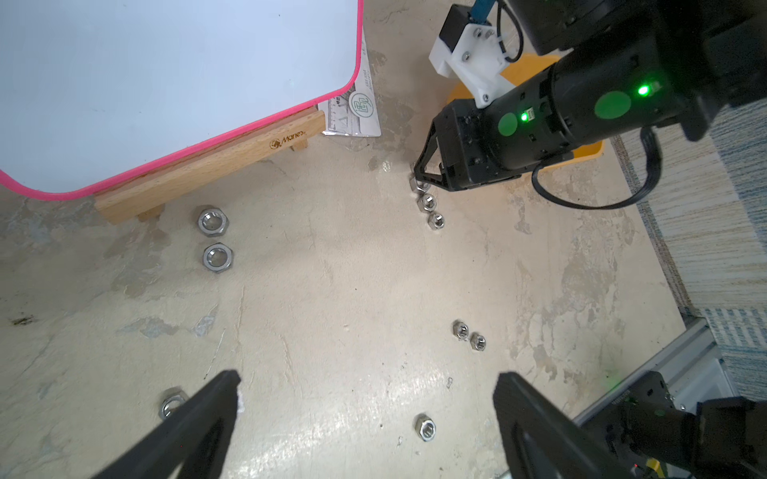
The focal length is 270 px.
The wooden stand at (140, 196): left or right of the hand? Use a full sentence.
To bring the tool in line with the wooden stand at (140, 196), nudge it left.
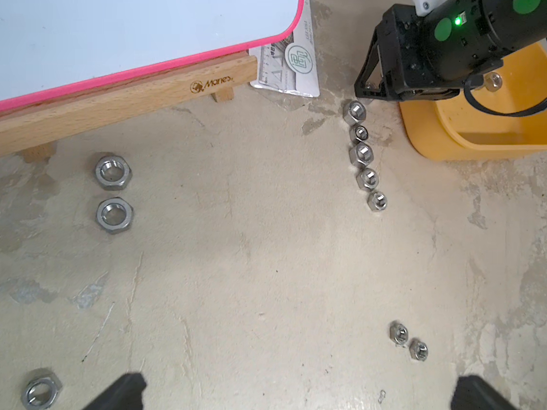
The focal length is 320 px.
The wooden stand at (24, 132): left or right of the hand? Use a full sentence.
To bring the tool in line with the wooden stand at (24, 132), nudge it left.
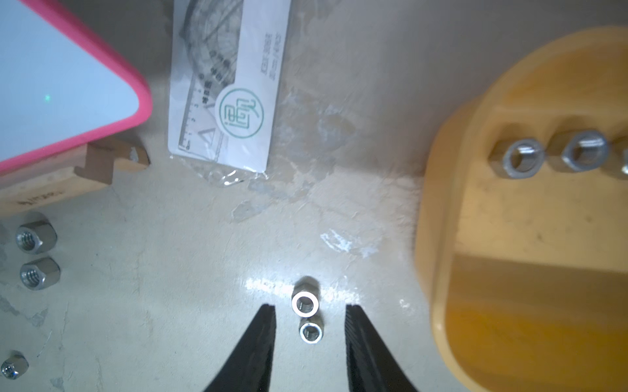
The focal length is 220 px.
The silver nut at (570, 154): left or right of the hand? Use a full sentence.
To bring the tool in line with the silver nut at (570, 154), nudge it right.
